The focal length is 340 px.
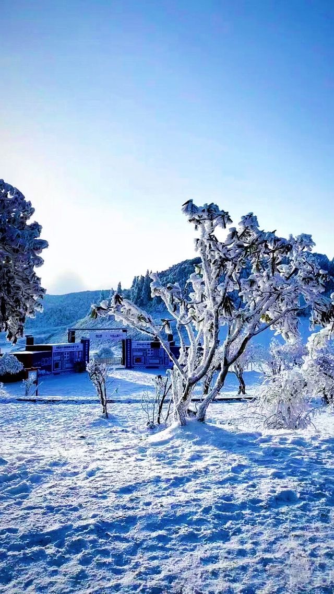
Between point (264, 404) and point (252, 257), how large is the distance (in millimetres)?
4152

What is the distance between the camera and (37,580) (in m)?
2.96

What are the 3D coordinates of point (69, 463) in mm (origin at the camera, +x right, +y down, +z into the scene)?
(-1779, 3033, 6219)

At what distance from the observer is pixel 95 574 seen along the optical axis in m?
3.03

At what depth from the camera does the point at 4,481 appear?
5363 mm

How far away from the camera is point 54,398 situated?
1769 centimetres

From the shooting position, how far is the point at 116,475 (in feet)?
17.5

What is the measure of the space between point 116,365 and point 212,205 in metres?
30.2

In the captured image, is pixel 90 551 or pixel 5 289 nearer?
pixel 90 551

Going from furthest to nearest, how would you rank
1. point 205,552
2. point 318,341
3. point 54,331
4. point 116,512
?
point 54,331, point 318,341, point 116,512, point 205,552

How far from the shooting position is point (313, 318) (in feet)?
26.0

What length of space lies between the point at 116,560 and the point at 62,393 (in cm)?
1898

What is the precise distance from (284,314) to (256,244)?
1.90 metres

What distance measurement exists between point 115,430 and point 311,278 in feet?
24.9

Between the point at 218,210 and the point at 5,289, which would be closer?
the point at 5,289

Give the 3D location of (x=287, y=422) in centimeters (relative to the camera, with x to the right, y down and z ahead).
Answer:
(308, 322, 872)

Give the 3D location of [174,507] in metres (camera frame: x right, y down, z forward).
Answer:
(0.09, 2.60, 4.20)

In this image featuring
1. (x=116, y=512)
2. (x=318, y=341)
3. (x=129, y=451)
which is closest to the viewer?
(x=116, y=512)

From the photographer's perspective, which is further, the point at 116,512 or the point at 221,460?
the point at 221,460

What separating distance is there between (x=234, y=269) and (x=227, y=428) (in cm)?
378

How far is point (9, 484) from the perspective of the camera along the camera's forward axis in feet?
17.1

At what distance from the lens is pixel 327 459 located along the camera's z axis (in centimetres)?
561

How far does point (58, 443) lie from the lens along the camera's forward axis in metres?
9.42
